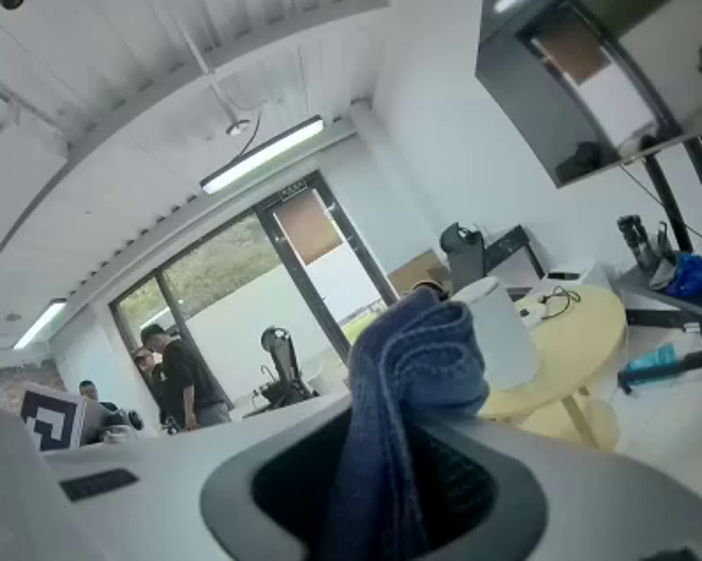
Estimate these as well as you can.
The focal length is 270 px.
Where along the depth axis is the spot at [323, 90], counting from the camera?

From the look of it, the spot at [323, 90] is 2.26m from the camera.

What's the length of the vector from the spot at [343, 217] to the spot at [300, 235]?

The vector from the spot at [343, 217] to the spot at [300, 235] has a length of 0.57m.

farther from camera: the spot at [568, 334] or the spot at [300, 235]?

Of the pair the spot at [568, 334] and the spot at [300, 235], the one farther out is the spot at [300, 235].

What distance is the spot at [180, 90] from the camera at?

In this image, the depth of the spot at [180, 90] is roughly 1.28m.

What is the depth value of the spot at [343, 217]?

Along the camera's viewing axis, the spot at [343, 217] is 3.23m out.

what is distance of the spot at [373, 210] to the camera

The camera sees the spot at [373, 210] at a depth of 3.01m.

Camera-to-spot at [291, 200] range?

The spot at [291, 200] lies at roughly 3.26m from the camera.

